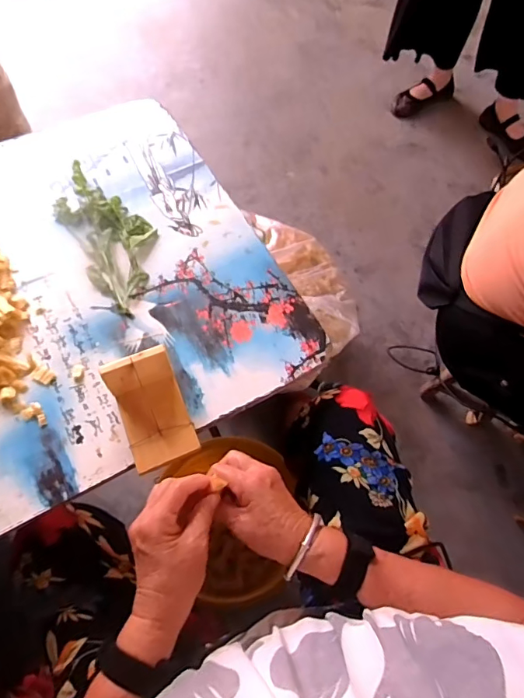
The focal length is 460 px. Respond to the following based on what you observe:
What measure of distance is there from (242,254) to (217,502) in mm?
357

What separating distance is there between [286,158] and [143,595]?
4.372 feet

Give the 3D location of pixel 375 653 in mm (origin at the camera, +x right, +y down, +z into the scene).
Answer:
(74, 198, 302)

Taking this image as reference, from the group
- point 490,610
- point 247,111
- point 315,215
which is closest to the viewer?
point 490,610

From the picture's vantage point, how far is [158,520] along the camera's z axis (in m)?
0.416

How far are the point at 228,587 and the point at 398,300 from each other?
80.0 centimetres

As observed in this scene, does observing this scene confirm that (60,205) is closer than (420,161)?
Yes

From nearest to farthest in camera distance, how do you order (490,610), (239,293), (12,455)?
(490,610) → (12,455) → (239,293)

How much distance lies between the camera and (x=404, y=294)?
1221 mm

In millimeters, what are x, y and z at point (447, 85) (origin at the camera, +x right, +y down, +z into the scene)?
(610, -866, 1524)

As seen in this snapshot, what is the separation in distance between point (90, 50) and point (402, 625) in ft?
6.343

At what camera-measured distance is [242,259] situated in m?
0.664

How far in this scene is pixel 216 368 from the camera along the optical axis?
0.584 m

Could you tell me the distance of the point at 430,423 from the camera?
1071 mm

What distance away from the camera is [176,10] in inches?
68.31

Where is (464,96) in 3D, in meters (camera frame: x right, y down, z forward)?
(0.660, -0.823, 1.510)

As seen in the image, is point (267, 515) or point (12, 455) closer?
point (267, 515)

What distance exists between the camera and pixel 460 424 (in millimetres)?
1078

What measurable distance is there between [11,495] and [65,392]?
12.6 cm

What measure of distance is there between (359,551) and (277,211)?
109.5 centimetres

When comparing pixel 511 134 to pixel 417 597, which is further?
pixel 511 134

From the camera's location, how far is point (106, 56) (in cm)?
159.6

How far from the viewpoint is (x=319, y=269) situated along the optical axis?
952 mm
